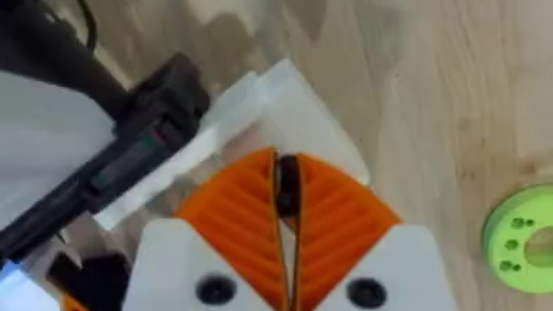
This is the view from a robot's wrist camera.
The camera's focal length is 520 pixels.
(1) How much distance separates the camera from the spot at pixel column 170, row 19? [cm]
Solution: Around 35.1 centimetres
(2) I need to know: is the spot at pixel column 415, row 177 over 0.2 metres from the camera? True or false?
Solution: True
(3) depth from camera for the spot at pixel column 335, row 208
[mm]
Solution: Around 168 millimetres
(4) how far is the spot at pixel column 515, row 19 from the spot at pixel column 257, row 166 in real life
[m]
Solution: Around 0.252 metres
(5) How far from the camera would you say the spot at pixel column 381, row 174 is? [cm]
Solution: Around 39.4 centimetres
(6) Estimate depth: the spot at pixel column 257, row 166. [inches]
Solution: Around 7.2 inches
